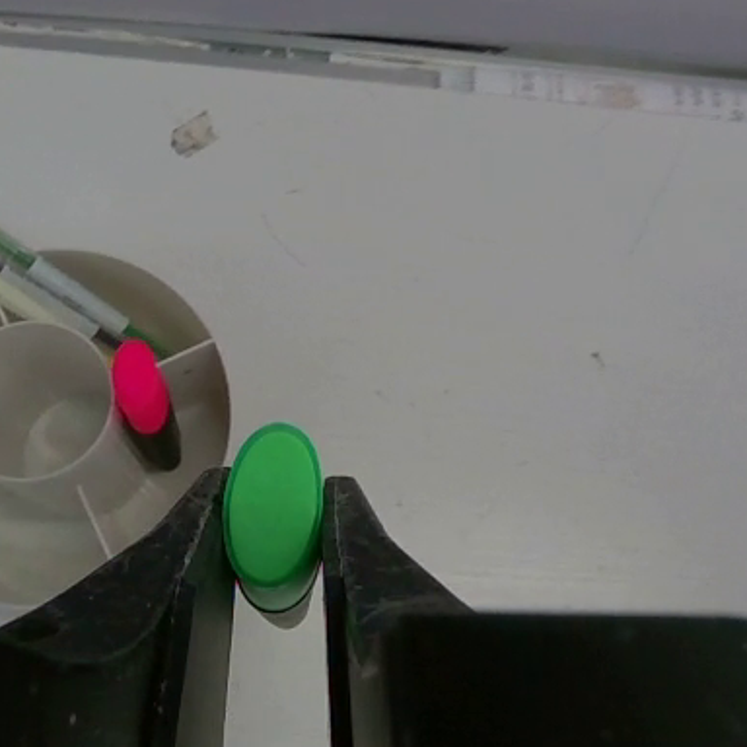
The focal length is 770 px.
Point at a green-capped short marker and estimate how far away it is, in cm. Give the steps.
Position in the image: (271, 506)
Opposite edges: (273, 425), (273, 611)
Size in pixels = 611 - 425 = 186 px
True size ≈ 3.3 cm
Depth = focal length * true size / size in pixels = 770 * 3.3 / 186 = 13.7 cm
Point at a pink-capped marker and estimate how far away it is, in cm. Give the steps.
Position in the image: (141, 393)
Opposite edges: (118, 413), (170, 399)
Size in pixels = sqrt((170 - 118)^2 + (413 - 399)^2) = 54 px
True size ≈ 2.0 cm
Depth = focal length * true size / size in pixels = 770 * 2.0 / 54 = 28.5 cm
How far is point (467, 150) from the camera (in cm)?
45.8
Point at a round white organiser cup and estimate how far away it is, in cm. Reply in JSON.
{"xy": [6, 485], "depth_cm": 26.9}
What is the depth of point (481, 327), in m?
0.426
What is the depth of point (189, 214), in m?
0.435
